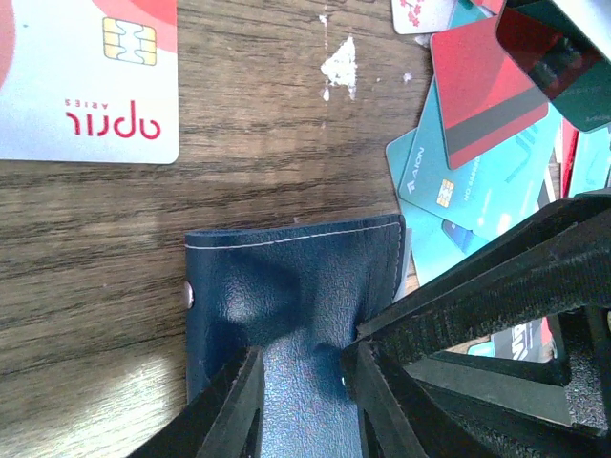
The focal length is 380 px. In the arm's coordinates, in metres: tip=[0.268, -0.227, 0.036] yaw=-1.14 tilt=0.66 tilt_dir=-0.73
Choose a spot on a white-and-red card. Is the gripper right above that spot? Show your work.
White-and-red card: at (90, 66)
Where the gripper would land: (283, 347)
Gap right in the picture ~ -0.040 m
Gap up in the picture ~ 0.074 m
Picture right, in the arm's axes = (cos(yaw), sin(yaw)) = (cos(-1.14), sin(-1.14)) = (0.418, -0.909)
Picture up, in the arm's axes = (-sin(yaw), cos(yaw)) = (0.909, 0.418)
Move = gap right * picture right + gap up * picture up = -0.040 * (0.418, -0.909) + 0.074 * (0.909, 0.418) = (0.051, 0.067) m
Target = tip + move = (0.268, -0.227) + (0.051, 0.067) = (0.319, -0.160) m
Length of the move = sqrt(0.051**2 + 0.067**2) = 0.084 m
Lined up (within 0.02 m)? 0.084 >= 0.02, so no
